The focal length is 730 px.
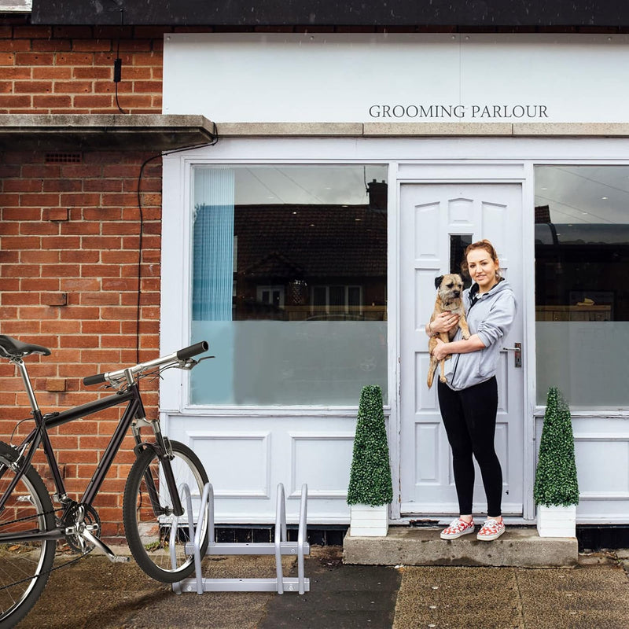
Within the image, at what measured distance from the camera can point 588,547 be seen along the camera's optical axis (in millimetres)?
5035

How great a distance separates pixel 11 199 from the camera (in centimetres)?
533

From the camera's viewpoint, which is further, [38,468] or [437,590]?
[38,468]

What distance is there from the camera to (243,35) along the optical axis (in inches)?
208

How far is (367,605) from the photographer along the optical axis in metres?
4.02

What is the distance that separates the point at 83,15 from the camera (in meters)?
5.16

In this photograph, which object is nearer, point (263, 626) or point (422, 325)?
point (263, 626)

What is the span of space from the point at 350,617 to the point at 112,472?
2.16 metres

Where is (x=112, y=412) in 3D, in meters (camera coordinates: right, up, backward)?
(-1.44, -0.70, -5.22)

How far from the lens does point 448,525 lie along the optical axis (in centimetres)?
504

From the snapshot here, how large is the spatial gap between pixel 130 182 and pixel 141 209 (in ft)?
0.70

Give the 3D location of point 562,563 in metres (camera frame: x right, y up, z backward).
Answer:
(1.54, -1.55, -4.57)

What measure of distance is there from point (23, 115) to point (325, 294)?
95.0 inches

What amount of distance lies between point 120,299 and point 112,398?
141 cm

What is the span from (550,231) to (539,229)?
0.09 meters

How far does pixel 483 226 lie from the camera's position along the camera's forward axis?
5188 millimetres

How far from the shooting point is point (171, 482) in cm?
426

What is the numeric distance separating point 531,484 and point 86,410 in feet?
9.88

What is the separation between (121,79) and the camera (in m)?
5.32

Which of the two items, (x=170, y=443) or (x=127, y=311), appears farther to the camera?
(x=127, y=311)

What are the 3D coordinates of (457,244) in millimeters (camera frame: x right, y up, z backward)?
(1017, 493, -5203)
